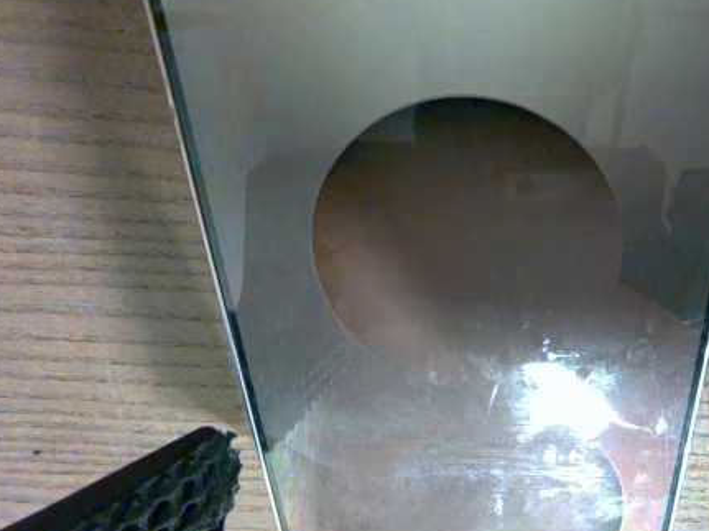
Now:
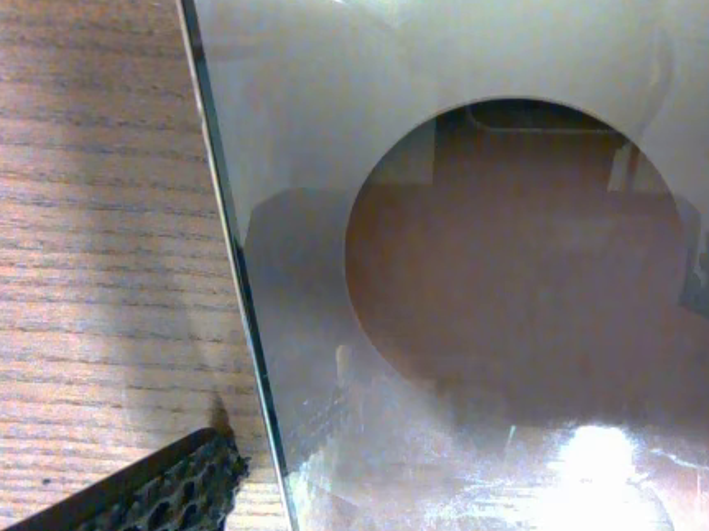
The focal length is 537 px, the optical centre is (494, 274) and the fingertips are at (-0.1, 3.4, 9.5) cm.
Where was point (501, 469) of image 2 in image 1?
[462, 433]
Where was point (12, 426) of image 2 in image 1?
[2, 401]
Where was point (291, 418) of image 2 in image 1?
[271, 389]
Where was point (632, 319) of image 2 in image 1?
[576, 296]
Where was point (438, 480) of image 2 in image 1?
[405, 444]
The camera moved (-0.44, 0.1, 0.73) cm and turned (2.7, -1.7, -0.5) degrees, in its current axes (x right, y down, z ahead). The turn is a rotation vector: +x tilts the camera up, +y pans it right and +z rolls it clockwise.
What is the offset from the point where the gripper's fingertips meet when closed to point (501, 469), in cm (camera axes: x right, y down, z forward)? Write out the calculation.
Match in image 1: (462, 433)
Lens distortion: small
Corrected for the turn = (462, 433) rotated by (-2.7, 1.7, 0.5) degrees = (476, 460)
Shift in x = 476 − 501 = -25 px
Pixels from centre = 476 − 494 = -18 px
Depth = (focal length × move right − pixels from centre × move ahead) ÷ shift = (537 × (-0.44) − (-18) × 0.73) ÷ (-25) = (-236.28 − (-13.14)) ÷ (-25) = -223.14 ÷ (-25) = 8.9 cm
Right of the camera = (x − centre x) × depth ÷ focal length = (501 − 494) × 8.9 ÷ 537 = 0.1 cm
Down from the camera = (y − centre y) × depth ÷ focal length = (469 − 274) × 8.9 ÷ 537 = 3.2 cm
From the fingertips = (right, down, depth) − fingertips = (0.1, 3.2, 8.9) − (-0.1, 3.4, 9.5) = (0.2, -0.2, -0.6) cm
Is that point where the fingertips would close? yes
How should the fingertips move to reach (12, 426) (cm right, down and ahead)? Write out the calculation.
Match in image 1: (2, 401)
Lens distortion: small
Corrected for the turn = (2, 401) rotated by (-2.7, 1.7, 0.5) degrees = (24, 420)
Shift in x = 24 − 12 = 12 px
Pixels from centre = 24 − 494 = -470 px
Depth = (focal length × move right − pixels from centre × move ahead) ÷ shift = (537 × (-0.44) − (-470) × 0.73) ÷ 12 = (-236.28 − (-343.1)) ÷ 12 = 106.82 ÷ 12 = 8.9 cm
Right of the camera = (x − centre x) × depth ÷ focal length = (12 − 494) × 8.9 ÷ 537 = -8.0 cm
Down from the camera = (y − centre y) × depth ÷ focal length = (426 − 274) × 8.9 ÷ 537 = 2.5 cm
From the fingertips = (right, down, depth) − fingertips = (-8.0, 2.5, 8.9) − (-0.1, 3.4, 9.5) = (-7.9, -0.9, -0.6) cm
Is that point where the fingertips would close? no
